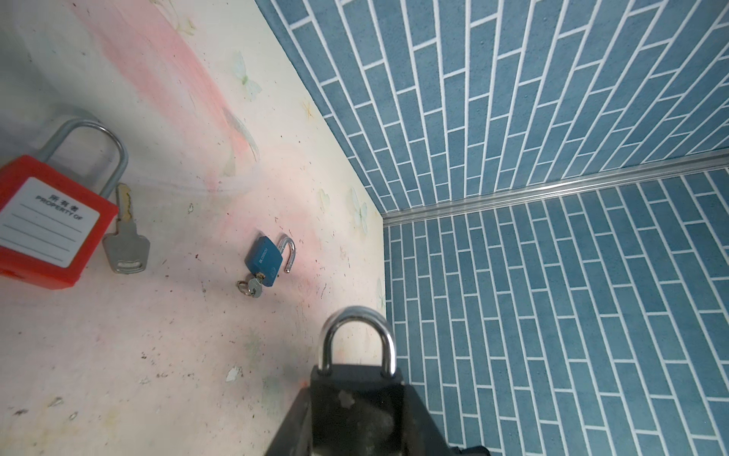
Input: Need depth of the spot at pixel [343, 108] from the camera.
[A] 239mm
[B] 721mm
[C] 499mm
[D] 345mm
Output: C
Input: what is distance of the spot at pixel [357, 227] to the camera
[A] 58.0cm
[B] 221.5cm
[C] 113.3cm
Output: A
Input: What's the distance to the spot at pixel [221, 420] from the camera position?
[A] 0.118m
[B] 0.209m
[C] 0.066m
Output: B
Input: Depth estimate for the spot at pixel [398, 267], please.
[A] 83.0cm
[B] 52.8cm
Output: A
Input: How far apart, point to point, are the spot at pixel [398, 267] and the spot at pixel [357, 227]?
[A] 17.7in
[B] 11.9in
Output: B
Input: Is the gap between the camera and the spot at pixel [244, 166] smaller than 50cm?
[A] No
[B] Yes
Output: B
